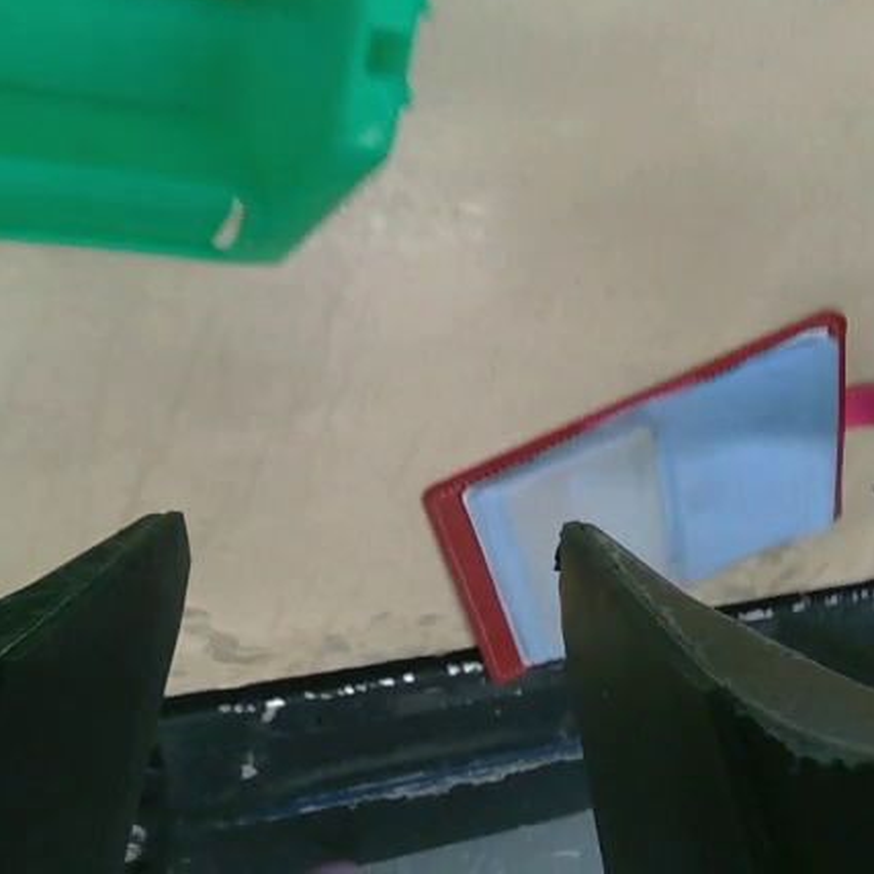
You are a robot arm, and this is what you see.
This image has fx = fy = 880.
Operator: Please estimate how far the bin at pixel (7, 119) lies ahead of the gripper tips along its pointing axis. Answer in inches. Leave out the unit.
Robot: 3
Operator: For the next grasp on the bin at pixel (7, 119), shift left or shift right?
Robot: left
